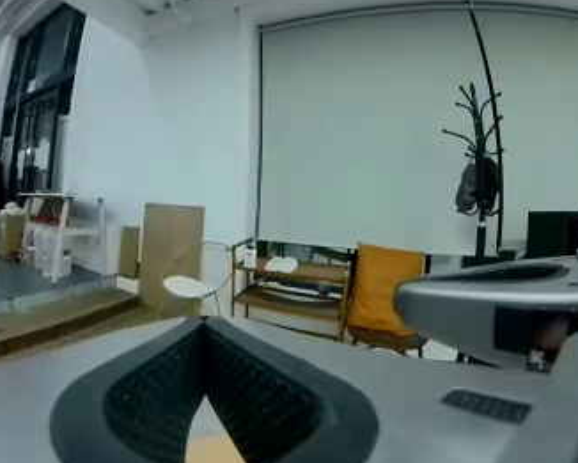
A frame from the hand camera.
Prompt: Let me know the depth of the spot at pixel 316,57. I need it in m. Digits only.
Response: 1.969

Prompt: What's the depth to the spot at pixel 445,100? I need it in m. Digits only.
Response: 1.798

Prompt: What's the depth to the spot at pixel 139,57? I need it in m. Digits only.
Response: 2.094

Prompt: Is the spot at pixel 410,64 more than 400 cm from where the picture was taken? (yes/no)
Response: no

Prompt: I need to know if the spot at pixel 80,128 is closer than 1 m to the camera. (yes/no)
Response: no

